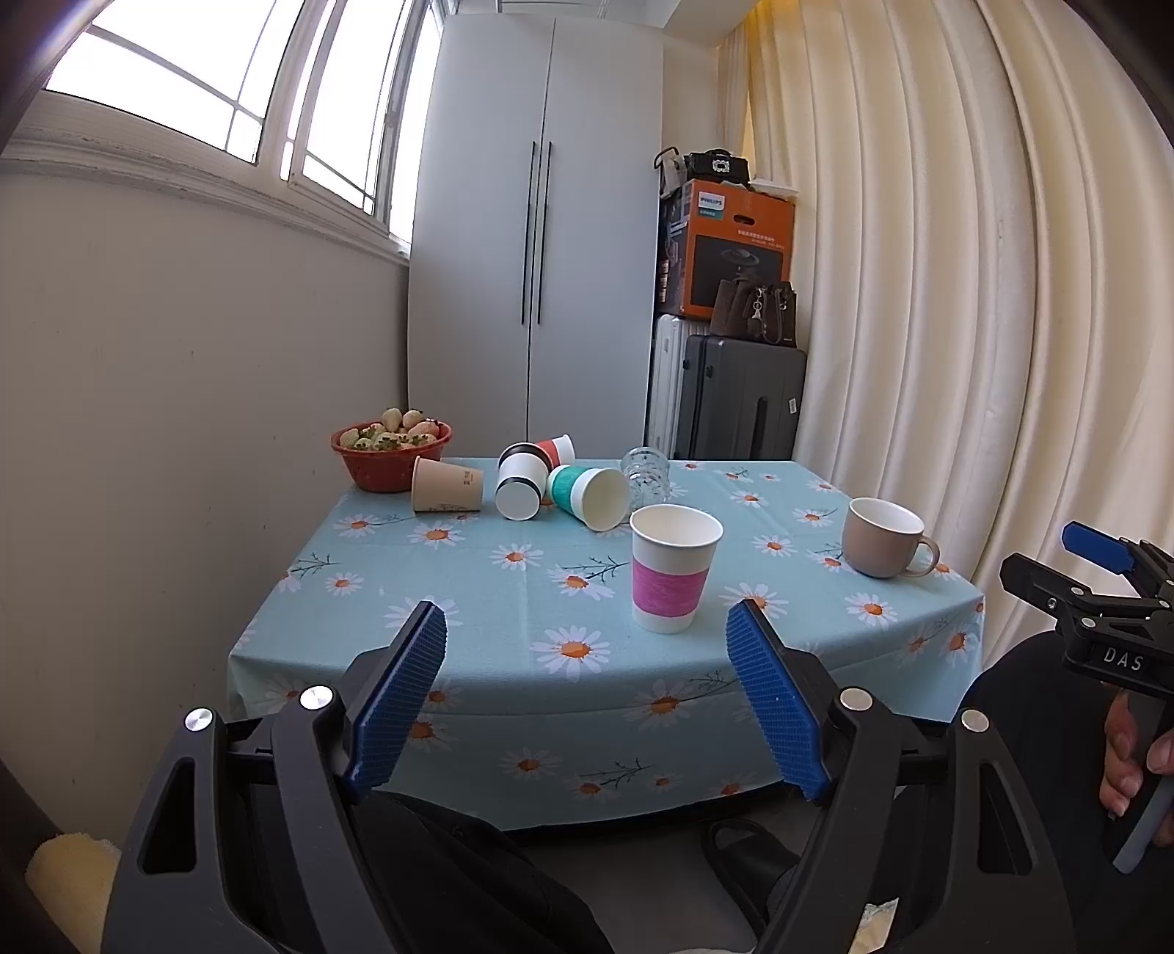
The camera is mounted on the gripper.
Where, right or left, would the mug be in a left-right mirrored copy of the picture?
left
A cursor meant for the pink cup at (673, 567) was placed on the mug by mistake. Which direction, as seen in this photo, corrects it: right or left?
left
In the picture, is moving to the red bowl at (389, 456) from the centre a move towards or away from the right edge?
away from
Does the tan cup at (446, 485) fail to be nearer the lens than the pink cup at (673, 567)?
yes
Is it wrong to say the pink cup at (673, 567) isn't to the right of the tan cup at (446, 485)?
yes
